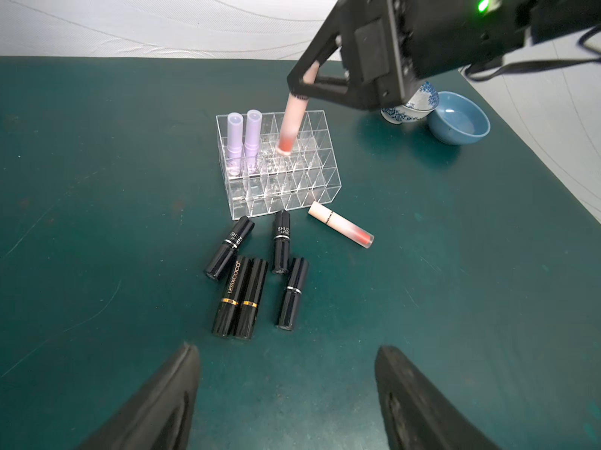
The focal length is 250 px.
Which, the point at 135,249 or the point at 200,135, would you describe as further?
the point at 200,135

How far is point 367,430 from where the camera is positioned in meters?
0.25

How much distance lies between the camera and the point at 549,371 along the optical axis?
32.9 cm

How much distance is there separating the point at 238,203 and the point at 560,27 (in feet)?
0.95

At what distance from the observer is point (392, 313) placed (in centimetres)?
31.2

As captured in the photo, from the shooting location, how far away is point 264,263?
0.926 feet

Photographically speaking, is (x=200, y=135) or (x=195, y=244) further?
(x=200, y=135)

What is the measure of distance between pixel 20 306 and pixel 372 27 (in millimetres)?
353

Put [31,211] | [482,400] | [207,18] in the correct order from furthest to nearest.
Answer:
[207,18] → [482,400] → [31,211]

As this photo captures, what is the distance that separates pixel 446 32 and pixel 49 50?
0.54 meters

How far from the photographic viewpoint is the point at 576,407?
31.6cm

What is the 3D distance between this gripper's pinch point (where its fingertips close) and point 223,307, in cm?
17.2

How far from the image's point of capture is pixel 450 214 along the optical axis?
412 millimetres

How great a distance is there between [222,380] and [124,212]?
0.669ft

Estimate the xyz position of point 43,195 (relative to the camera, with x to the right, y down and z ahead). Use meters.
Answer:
(-0.290, -0.031, 0.268)

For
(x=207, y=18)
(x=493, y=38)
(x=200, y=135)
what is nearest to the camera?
(x=493, y=38)

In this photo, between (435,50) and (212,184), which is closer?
(435,50)

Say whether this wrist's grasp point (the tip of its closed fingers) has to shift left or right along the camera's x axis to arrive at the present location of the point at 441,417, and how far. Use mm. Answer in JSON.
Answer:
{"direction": "right", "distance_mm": 39}

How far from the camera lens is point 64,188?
0.28m

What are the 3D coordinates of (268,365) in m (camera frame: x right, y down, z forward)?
(-0.033, 0.131, 0.253)

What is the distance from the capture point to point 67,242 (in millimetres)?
254

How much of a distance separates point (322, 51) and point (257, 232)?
19.8cm

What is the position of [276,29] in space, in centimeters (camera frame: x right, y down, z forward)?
(-4.6, -34.7, 46.7)

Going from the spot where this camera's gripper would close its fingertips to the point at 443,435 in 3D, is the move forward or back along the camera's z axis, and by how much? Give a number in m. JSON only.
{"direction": "back", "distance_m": 0.036}

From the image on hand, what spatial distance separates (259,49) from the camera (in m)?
0.48

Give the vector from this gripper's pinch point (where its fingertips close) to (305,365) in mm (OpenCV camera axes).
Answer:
(9, 86, 165)

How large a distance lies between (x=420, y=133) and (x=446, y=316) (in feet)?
1.06
